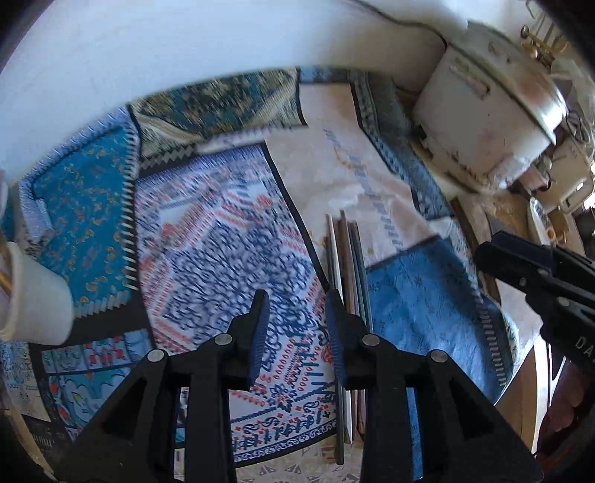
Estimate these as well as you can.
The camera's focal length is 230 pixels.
Need depth of pixel (x=290, y=364) from the camera.
roughly 178 mm
What's the range from the camera to pixel (x=159, y=294)?
roughly 180 mm
Compute the depth of pixel (x=450, y=226) in camera coordinates.
roughly 273 mm
Does pixel (x=140, y=172) appear deeper in the image than pixel (x=298, y=75)? Answer yes or no.
no
Of the two, pixel (x=266, y=233) and pixel (x=452, y=172), which is closest to the camera?
pixel (x=266, y=233)
how far between pixel (x=140, y=172) and pixel (x=159, y=294)
roughly 159 mm
